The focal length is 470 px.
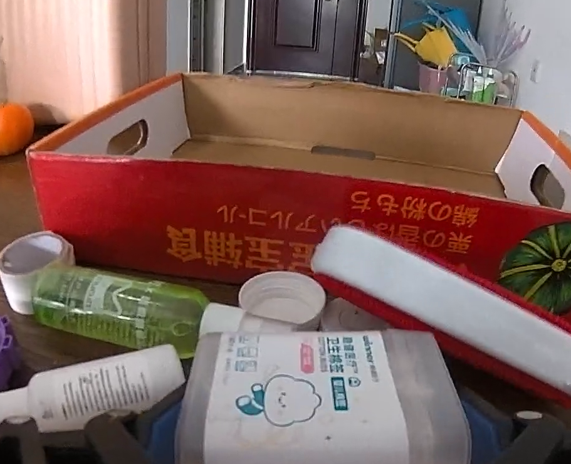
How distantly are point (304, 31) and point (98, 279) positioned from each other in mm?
4699

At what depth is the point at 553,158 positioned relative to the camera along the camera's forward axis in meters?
0.301

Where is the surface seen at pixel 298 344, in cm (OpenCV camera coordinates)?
(0.4, 3.3, 13.5)

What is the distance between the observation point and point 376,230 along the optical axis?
0.703ft

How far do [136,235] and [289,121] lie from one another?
0.229 metres

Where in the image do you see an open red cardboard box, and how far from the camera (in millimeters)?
[262, 216], 222 millimeters

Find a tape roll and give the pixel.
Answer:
[32,266]

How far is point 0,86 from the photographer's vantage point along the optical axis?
1.542 feet

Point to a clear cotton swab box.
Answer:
(318, 410)

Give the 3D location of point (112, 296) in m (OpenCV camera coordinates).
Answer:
(-0.075, 0.026, 0.191)

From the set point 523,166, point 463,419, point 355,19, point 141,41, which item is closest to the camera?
point 463,419

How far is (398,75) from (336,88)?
2.675 meters

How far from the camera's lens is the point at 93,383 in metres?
0.151

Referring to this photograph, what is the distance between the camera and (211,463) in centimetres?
10.3

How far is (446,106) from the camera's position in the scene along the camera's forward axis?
1.287 ft

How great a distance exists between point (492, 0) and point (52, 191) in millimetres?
2754

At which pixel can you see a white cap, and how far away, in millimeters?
(281, 296), 217 millimeters

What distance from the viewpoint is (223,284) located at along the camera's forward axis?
0.818 ft

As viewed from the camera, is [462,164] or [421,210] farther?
[462,164]

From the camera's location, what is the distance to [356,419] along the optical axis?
0.109m

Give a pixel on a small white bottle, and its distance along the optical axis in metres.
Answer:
[99, 385], 0.151 metres

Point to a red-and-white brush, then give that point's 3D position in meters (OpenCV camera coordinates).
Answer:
(480, 330), at (0.068, 0.034, 0.151)

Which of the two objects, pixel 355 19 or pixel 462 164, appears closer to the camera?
pixel 462 164
